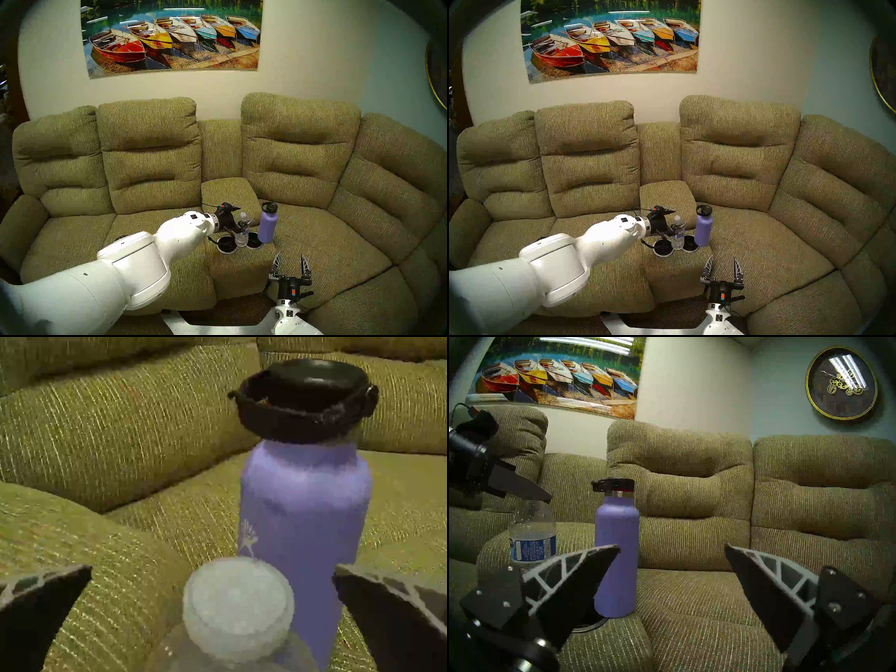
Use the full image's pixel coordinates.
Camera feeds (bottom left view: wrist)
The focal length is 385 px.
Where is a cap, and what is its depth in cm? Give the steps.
Position in the image: (239, 607)
Edge pixels: (183, 608), (294, 610)
Span in the image = sqrt((294 - 183)^2 + (610 - 608)^2) = 111 px
True span ≈ 2.7 cm
Depth = focal length * true span / span in the image = 385 * 2.7 / 111 = 9.4 cm
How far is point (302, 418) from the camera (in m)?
0.161
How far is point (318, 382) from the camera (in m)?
0.173
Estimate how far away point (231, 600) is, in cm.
9.4
